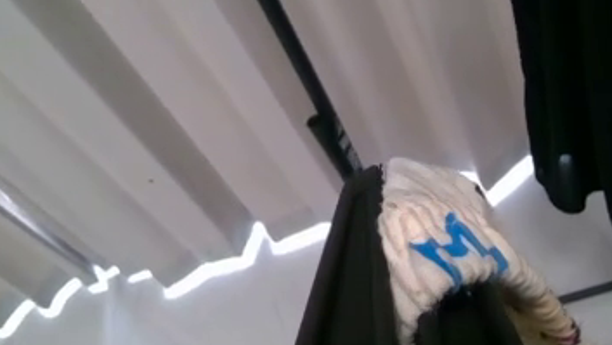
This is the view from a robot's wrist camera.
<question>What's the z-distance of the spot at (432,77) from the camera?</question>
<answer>1.28 meters</answer>
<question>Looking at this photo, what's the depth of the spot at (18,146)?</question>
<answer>1.36 meters</answer>
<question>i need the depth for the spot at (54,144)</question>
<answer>1.36 meters</answer>
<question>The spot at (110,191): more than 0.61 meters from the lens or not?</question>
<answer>yep</answer>
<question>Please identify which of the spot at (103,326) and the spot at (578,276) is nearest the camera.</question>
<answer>the spot at (578,276)</answer>
